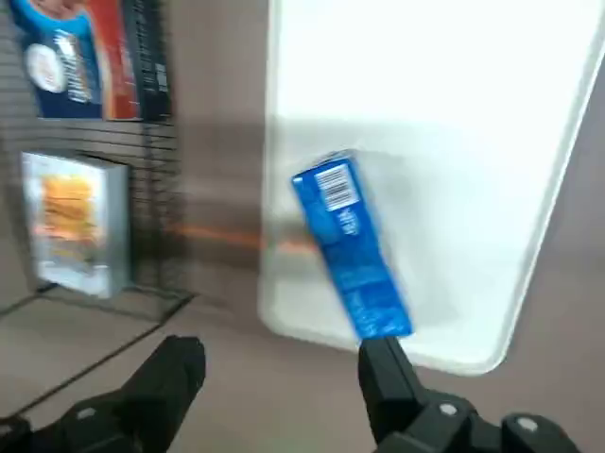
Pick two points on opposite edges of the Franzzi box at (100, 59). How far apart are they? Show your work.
Actual size ≈ 12.8 cm
Edge pixels: (24, 59), (164, 59)
Size in pixels = 164 − 24 = 140 px
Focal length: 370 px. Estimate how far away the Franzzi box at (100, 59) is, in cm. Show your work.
Depth = focal length × actual size ÷ size in pixels = 370 × 12.8 ÷ 140 = 33.8 cm
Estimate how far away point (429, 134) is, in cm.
32.9
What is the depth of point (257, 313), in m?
0.445
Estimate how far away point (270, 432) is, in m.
0.508
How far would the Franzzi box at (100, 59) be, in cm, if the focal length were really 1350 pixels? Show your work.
Depth = focal length × actual size ÷ size in pixels = 1350 × 12.8 ÷ 140 = 123.4 cm
